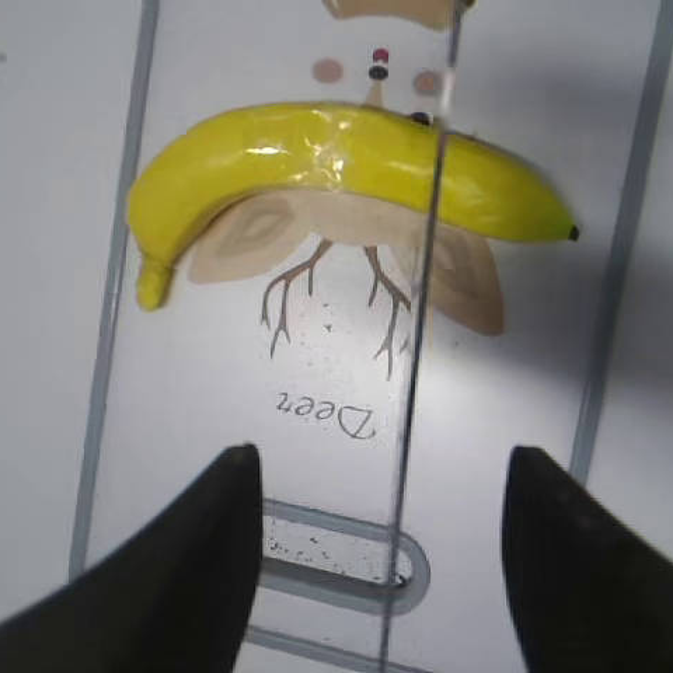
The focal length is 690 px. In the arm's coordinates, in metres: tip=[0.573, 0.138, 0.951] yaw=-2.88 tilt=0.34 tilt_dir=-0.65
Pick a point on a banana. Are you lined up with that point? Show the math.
Banana: pixel (338, 161)
Where the gripper would land: (462, 358)
Offset right in the image ≈ -0.047 m
Offset up in the image ≈ 0.078 m
Image right, in the arm's axes = (cos(yaw), sin(yaw)) = (cos(-2.88), sin(-2.88)) = (-0.966, -0.259)
Image up, in the arm's axes = (-sin(yaw), cos(yaw)) = (0.259, -0.966)
Move = offset right × image right + offset up × image up = -0.047 × (-0.966, -0.259) + 0.078 × (0.259, -0.966) = (0.066, -0.063) m
New position = tip + move = (0.573, 0.138) + (0.066, -0.063) = (0.639, 0.075) m
Length of the move = √(0.066² + (-0.063)²) = 0.091 m
Lined up (within 0.02 m)? 0.091 ≥ 0.02, so no
